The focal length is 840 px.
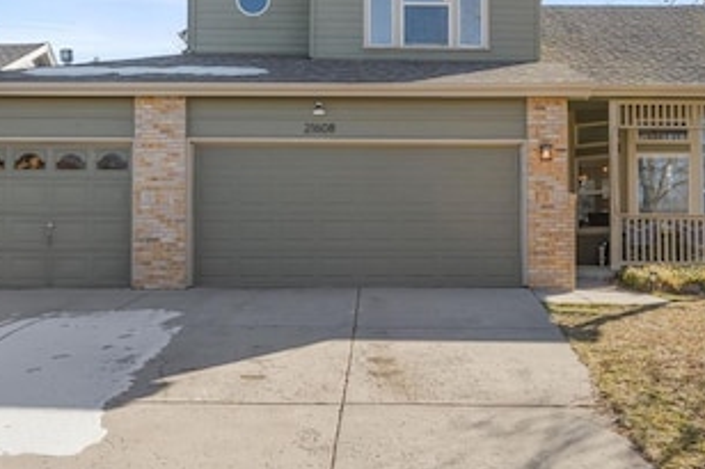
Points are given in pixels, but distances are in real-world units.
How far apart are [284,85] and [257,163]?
126 cm

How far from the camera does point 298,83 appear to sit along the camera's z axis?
12.7 meters

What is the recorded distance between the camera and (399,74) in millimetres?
13232

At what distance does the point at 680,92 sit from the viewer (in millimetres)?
14134

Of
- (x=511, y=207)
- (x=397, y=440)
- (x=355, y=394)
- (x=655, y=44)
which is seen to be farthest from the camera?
(x=655, y=44)

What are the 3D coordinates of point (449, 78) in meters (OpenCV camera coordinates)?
(1.48, -2.36, 12.63)

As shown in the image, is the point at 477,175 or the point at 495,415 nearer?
the point at 495,415

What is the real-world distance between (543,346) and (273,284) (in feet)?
17.4

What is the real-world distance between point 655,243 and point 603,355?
7076 mm

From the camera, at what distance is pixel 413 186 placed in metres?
12.8

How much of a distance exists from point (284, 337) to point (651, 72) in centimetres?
913

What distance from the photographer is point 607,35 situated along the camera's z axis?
55.5 ft

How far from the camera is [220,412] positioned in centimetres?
666

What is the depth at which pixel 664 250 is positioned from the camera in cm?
1453

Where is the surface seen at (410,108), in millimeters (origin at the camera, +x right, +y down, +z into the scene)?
(905, -1923, 12792)

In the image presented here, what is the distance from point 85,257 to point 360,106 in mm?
4711

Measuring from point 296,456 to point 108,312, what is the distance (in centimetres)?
578

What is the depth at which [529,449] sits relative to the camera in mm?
5751

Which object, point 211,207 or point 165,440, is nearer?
point 165,440

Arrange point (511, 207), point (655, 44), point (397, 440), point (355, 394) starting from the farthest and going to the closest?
point (655, 44) → point (511, 207) → point (355, 394) → point (397, 440)

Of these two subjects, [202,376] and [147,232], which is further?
[147,232]

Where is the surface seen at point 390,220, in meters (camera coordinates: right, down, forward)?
(0.59, -0.21, 12.79)

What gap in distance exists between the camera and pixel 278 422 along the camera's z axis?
6.42 m
